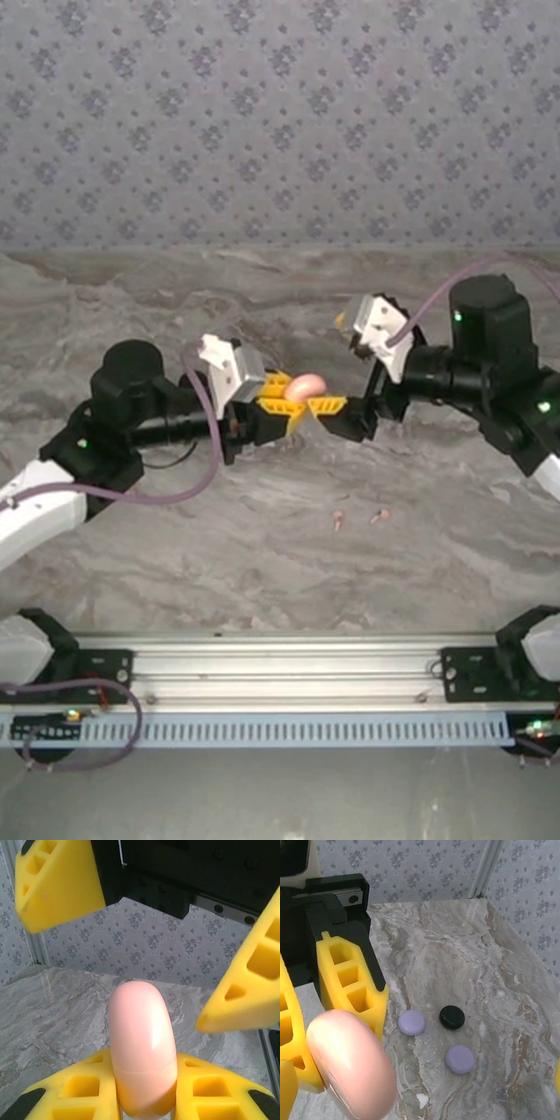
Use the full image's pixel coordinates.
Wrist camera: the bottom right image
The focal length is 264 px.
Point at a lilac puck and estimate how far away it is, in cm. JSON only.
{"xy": [412, 1022], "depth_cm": 47.4}
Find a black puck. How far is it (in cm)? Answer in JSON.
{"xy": [452, 1016], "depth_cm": 49.8}
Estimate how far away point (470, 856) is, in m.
0.811
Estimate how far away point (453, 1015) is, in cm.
50.1
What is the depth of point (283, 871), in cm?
12.9
